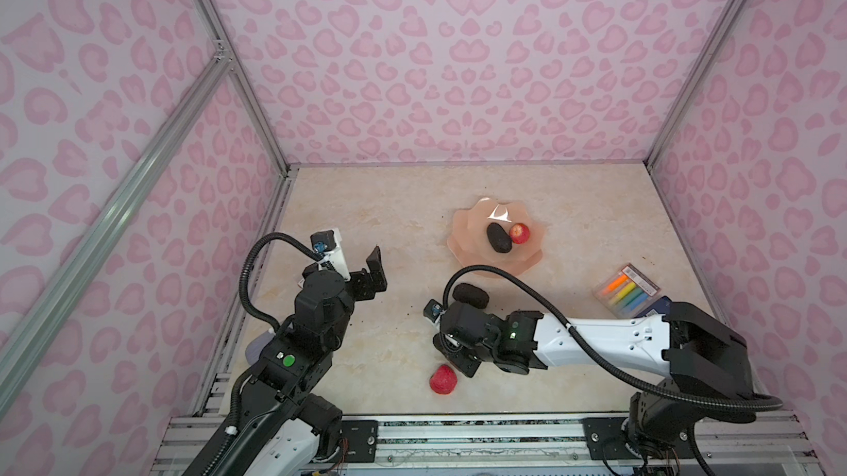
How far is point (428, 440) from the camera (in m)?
0.763
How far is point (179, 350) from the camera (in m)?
0.813
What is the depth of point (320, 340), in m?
0.539
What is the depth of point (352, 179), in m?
1.208
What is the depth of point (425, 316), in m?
0.725
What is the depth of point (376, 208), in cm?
112.6
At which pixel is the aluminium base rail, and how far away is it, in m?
(558, 442), 0.760 m
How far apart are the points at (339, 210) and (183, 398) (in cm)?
55.7
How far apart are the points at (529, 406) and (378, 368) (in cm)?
33.1
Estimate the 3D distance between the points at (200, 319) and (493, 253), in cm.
71.2
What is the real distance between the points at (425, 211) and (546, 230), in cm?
34.7
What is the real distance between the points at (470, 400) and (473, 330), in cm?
29.3
